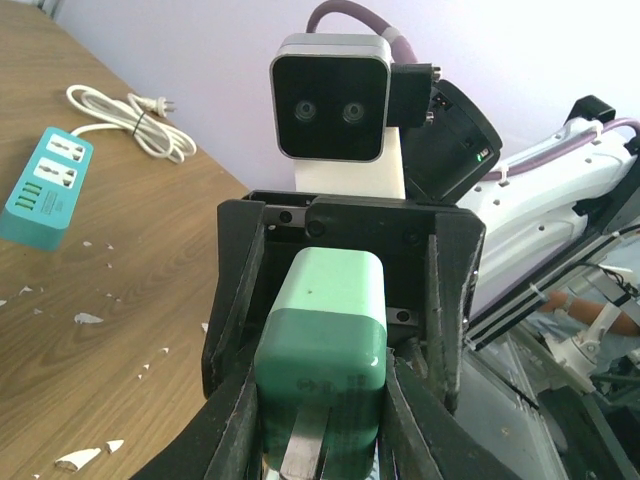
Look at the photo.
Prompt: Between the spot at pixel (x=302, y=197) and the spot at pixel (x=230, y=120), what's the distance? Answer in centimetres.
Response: 59.1 centimetres.

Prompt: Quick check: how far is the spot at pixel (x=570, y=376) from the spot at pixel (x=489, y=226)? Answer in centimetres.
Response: 117.9 centimetres.

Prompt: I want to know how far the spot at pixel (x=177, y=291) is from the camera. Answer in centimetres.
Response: 43.1 centimetres.

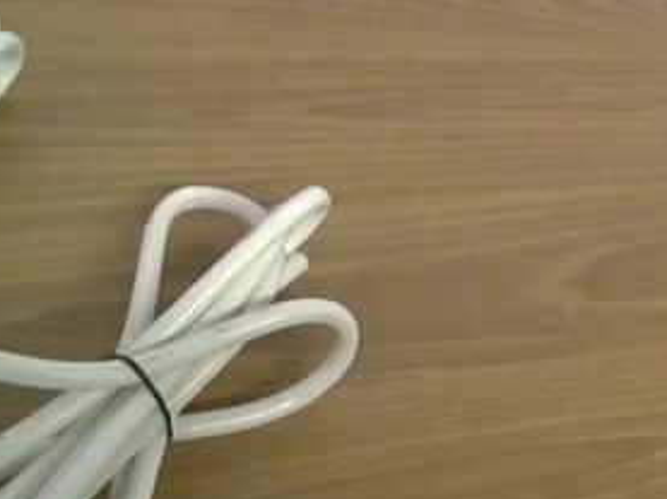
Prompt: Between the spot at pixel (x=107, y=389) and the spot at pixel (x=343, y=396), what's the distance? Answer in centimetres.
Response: 8.2 centimetres.

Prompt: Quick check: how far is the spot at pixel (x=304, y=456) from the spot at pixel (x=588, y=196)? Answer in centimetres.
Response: 16.9 centimetres.

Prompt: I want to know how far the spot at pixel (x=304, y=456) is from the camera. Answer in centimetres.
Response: 29.6 centimetres.

